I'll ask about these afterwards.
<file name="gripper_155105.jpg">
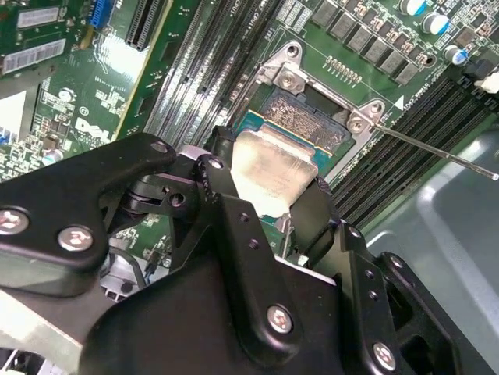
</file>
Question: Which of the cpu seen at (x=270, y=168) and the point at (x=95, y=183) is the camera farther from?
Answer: the cpu seen at (x=270, y=168)

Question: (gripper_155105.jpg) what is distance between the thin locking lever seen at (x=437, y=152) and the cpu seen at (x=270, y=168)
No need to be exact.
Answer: 3 in

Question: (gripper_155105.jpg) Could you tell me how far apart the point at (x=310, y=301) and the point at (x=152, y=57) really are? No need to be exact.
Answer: 4 in

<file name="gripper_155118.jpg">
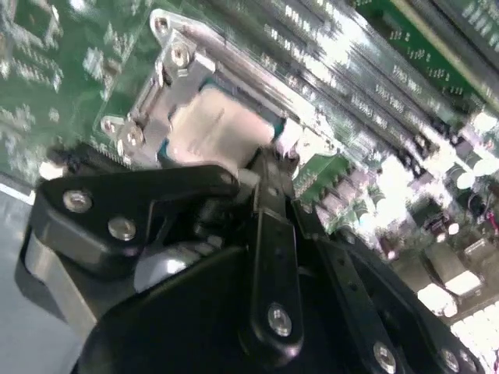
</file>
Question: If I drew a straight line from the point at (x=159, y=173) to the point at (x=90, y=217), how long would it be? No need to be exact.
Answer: 1 in

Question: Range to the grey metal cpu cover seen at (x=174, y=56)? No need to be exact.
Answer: 5 in

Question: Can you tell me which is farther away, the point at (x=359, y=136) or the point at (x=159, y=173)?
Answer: the point at (x=359, y=136)

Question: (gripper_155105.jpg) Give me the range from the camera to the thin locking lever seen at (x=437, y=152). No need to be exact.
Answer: 5 in

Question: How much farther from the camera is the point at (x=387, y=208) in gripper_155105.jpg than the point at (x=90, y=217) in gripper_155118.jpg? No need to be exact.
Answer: 6 in

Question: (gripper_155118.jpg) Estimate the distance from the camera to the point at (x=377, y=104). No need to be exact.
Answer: 6 in

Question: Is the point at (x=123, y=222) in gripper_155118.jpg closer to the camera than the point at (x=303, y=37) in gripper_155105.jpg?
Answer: yes

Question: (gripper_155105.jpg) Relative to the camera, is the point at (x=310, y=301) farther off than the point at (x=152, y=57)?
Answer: no

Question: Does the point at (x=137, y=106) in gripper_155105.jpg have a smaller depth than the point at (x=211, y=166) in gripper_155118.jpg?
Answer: no

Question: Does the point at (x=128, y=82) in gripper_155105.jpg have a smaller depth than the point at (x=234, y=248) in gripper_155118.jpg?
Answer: no

